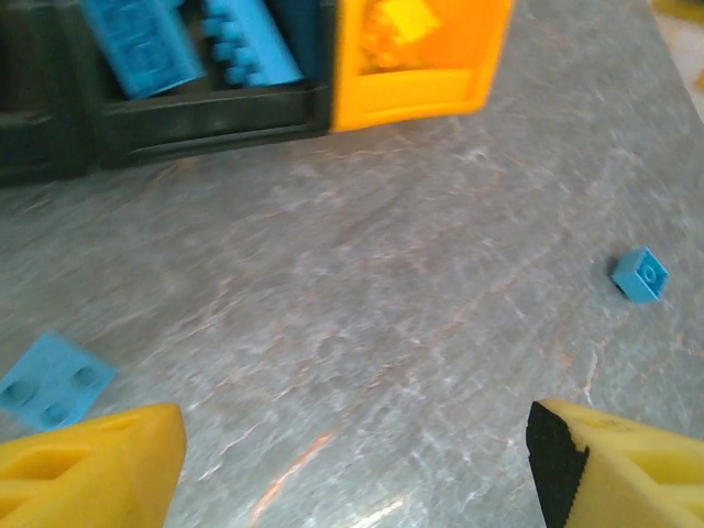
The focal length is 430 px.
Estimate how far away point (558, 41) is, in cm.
40.8
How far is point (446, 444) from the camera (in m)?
0.254
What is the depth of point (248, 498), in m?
0.205
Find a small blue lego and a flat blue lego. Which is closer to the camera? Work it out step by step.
Small blue lego: pixel (640, 273), depth ≈ 33.9 cm
Flat blue lego: pixel (53, 380), depth ≈ 17.0 cm
Comparison: 17.0 < 33.9
Closer to the camera: flat blue lego
